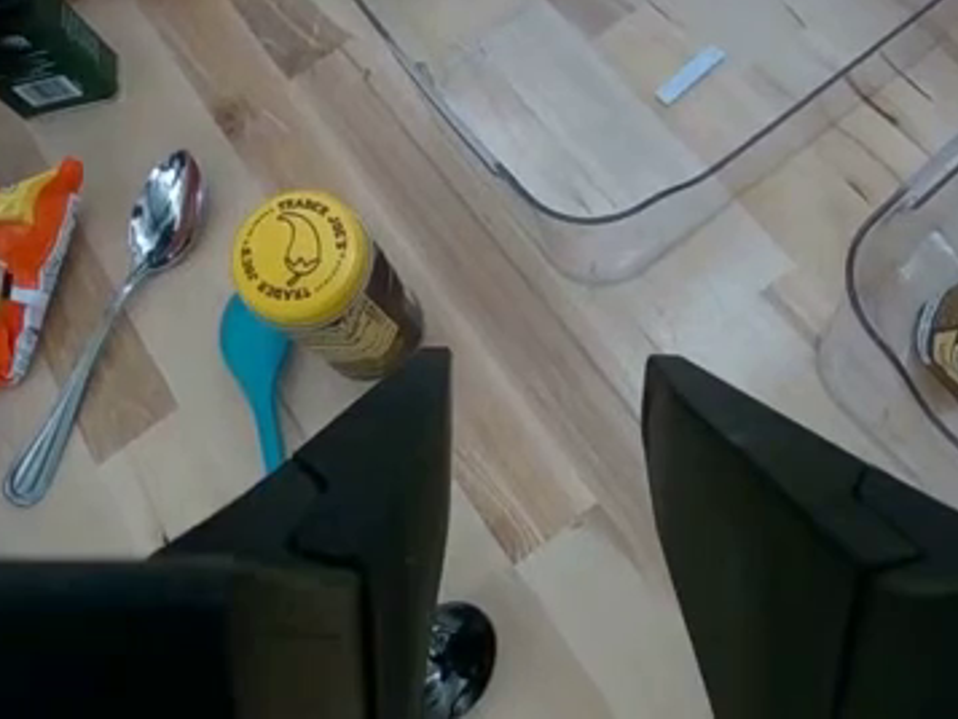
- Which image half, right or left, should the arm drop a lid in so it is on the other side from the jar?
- right
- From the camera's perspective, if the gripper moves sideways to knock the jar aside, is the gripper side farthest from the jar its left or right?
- right
